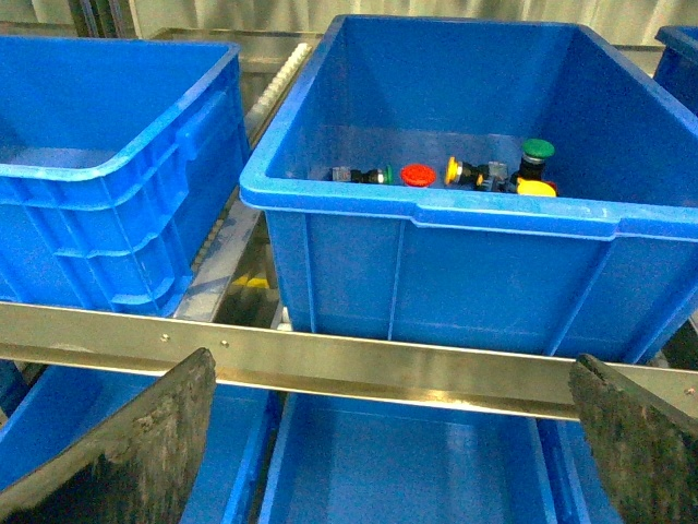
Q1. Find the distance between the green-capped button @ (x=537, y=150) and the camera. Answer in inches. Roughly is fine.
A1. 22

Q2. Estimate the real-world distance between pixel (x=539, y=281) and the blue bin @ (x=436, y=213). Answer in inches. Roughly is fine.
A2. 4

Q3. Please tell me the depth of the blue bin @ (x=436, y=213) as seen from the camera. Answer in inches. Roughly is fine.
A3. 11

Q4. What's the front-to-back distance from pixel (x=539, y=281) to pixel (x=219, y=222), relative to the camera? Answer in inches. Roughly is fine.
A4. 8

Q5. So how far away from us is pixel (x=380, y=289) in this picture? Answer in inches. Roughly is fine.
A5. 14

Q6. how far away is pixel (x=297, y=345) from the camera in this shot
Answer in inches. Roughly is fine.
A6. 14

